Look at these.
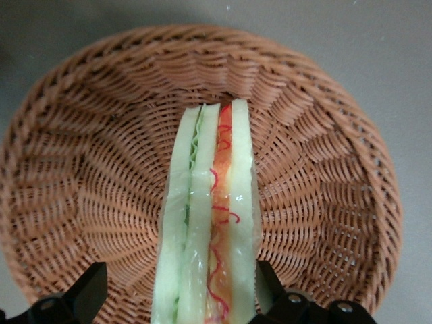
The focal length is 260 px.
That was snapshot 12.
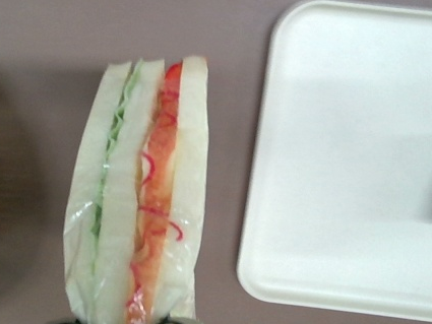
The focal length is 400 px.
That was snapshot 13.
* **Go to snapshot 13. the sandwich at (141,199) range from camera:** 13.7 cm
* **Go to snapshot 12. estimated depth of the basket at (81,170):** 22.5 cm
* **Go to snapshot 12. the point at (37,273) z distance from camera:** 21.4 cm
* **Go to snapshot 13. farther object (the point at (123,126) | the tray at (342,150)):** the tray at (342,150)
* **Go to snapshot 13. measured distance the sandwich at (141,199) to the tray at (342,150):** 24.7 cm
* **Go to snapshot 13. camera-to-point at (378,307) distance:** 39.1 cm
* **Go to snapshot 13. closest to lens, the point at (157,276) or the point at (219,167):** the point at (157,276)
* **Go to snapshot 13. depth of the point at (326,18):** 31.0 cm
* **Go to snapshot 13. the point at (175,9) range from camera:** 30.9 cm
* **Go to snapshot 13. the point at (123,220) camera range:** 13.3 cm
